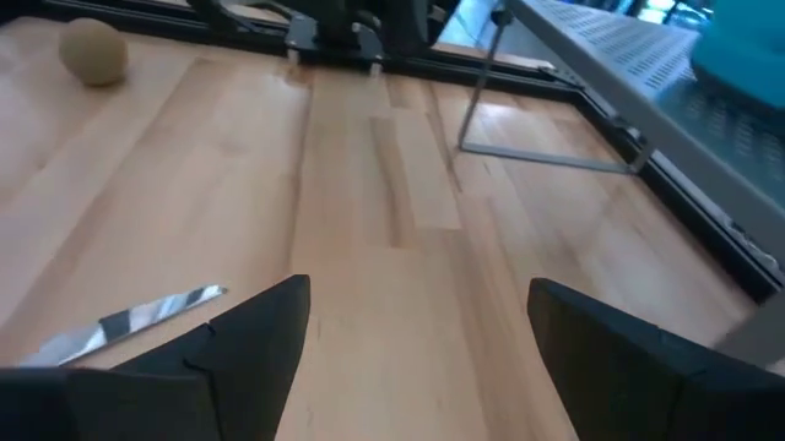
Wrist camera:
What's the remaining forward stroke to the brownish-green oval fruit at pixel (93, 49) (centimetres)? 30.1 centimetres
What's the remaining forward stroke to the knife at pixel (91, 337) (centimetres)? 7.5 centimetres
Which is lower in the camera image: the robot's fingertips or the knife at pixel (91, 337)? the knife at pixel (91, 337)
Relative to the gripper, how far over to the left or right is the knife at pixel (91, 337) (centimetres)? left 16.5 centimetres
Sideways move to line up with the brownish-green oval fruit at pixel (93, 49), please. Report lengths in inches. left 11.1 inches
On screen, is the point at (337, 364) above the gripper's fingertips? no
